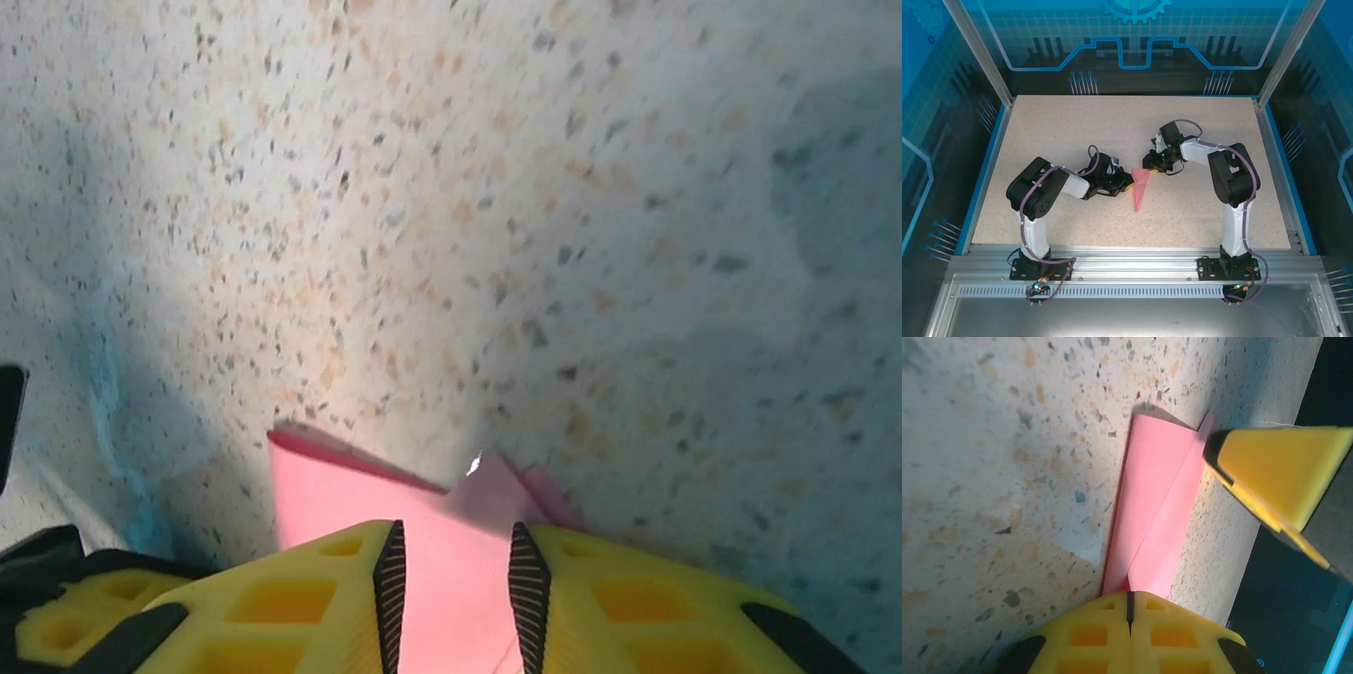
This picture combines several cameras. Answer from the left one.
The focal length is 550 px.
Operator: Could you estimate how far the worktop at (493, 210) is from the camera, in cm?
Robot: 8.3 centimeters
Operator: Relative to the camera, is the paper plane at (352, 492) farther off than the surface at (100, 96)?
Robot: no
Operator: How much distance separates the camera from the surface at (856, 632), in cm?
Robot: 6.7 centimeters
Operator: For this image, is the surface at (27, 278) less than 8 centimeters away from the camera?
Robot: no
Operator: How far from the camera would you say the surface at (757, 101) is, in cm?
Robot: 6.1 centimeters
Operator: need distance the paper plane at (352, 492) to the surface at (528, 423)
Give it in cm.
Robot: 4.7 centimeters
